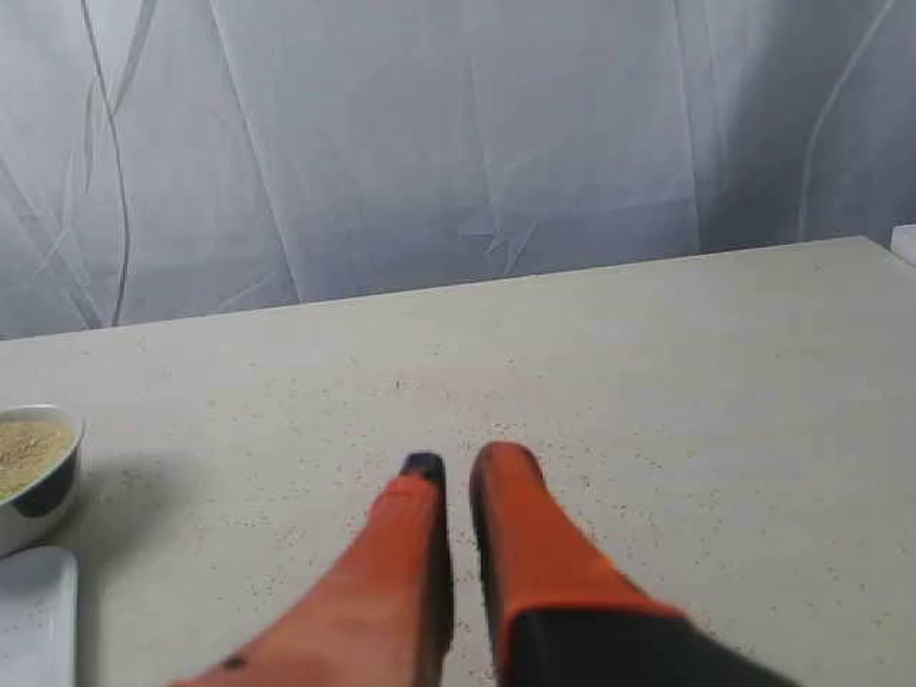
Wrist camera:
Give the straight-line distance between the bowl @ <43, 501> and the tool tip. Use millimeters. Reply in plain English.

391 millimeters.

